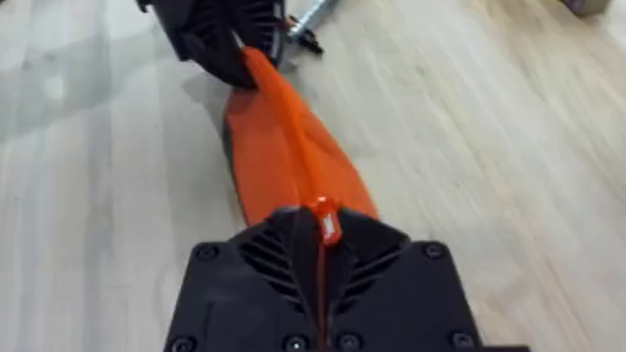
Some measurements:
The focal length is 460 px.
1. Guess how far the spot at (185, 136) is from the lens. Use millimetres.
401 mm.
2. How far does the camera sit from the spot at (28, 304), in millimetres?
330 mm.
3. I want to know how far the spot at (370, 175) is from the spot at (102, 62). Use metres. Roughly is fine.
0.30 m.
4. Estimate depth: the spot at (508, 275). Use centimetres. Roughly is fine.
30 cm.
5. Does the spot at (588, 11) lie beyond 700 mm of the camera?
Nope.
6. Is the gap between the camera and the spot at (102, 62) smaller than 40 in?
Yep.
